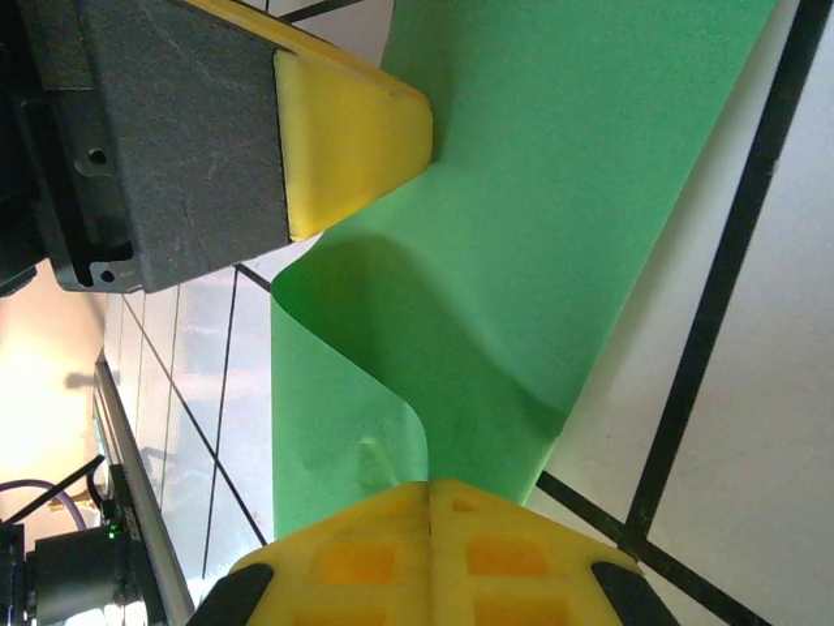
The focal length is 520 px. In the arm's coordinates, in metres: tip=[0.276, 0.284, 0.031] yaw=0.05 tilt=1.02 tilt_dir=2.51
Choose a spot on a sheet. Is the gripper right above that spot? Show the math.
Sheet: pixel (588, 196)
Going straight down, the gripper lands at: (490, 494)
Gap right in the image ≈ 0.026 m
Gap up in the image ≈ 0.054 m
Image right, in the arm's axes = (cos(yaw), sin(yaw)) = (cos(0.05), sin(0.05)) = (0.999, 0.050)
Image up, in the arm's axes = (-sin(yaw), cos(yaw)) = (-0.050, 0.999)
Move = gap right * image right + gap up * image up = 0.026 * (0.999, 0.050) + 0.054 * (-0.050, 0.999) = (0.023, 0.055) m
Target = tip + move = (0.276, 0.284) + (0.023, 0.055) = (0.299, 0.339) m
Distance to move = sqrt(0.023^2 + 0.055^2) = 0.060 m
Lined up (within 0.02 m)? 0.060 >= 0.02, so no
